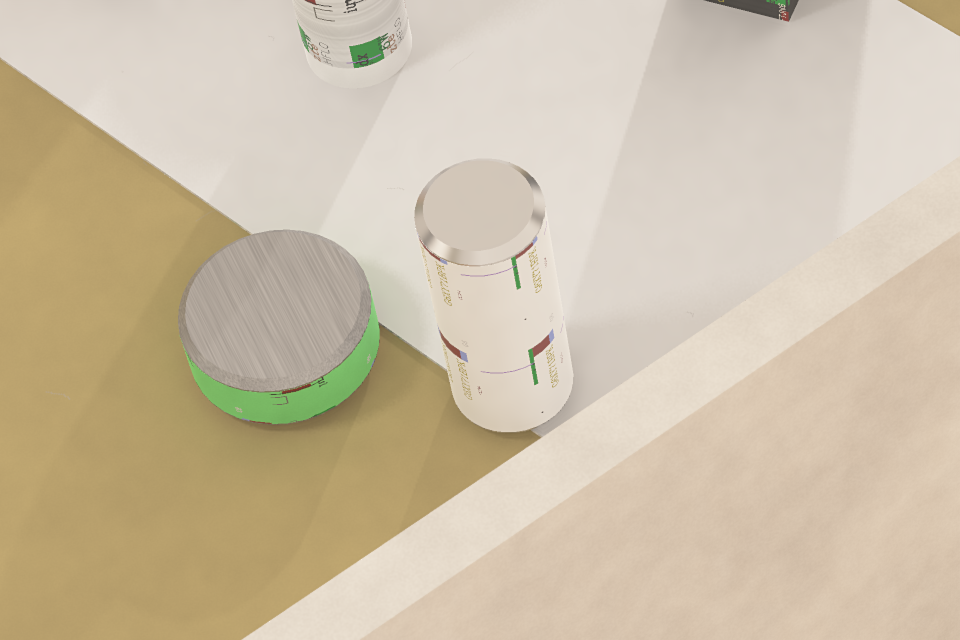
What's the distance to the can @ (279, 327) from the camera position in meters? 1.43
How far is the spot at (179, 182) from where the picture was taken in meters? 1.52
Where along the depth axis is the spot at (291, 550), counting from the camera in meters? 1.41
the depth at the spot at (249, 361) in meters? 1.42
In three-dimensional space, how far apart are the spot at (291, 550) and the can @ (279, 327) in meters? 0.10
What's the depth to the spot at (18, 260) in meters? 1.51
